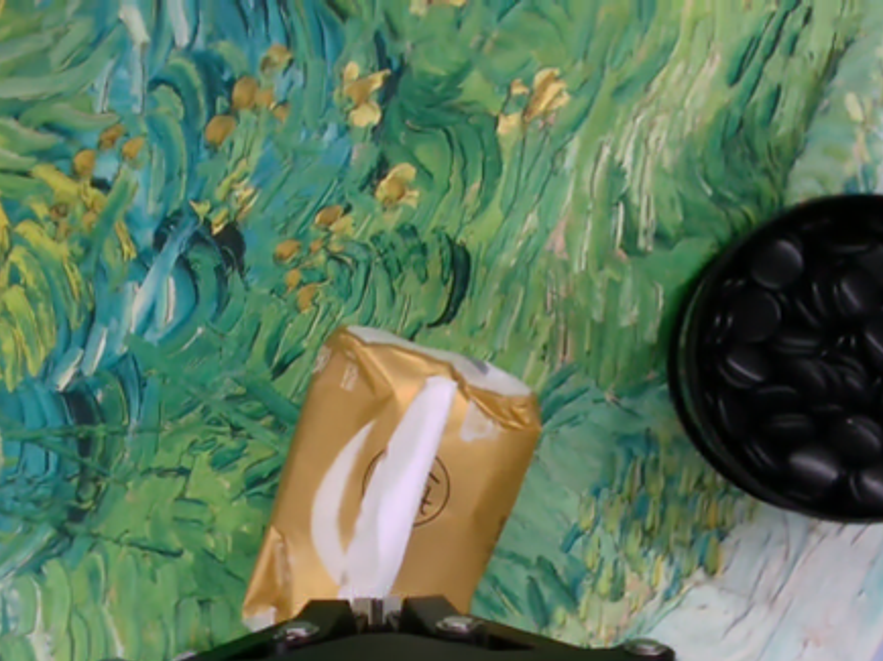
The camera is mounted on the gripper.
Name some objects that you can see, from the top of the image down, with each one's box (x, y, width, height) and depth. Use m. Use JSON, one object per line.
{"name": "black round piece", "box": [751, 238, 53, 53], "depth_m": 0.373}
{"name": "black round piece", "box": [834, 271, 49, 48], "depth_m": 0.369}
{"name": "black round piece", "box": [730, 289, 51, 55], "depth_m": 0.371}
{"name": "black round piece", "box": [769, 325, 55, 31], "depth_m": 0.368}
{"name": "gold soap package", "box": [242, 327, 299, 301], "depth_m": 0.346}
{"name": "black round piece", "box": [720, 346, 51, 44], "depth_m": 0.370}
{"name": "black round piece", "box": [749, 384, 53, 31], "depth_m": 0.368}
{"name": "black round piece", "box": [761, 413, 57, 34], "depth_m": 0.368}
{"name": "black round piece", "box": [787, 443, 57, 57], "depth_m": 0.368}

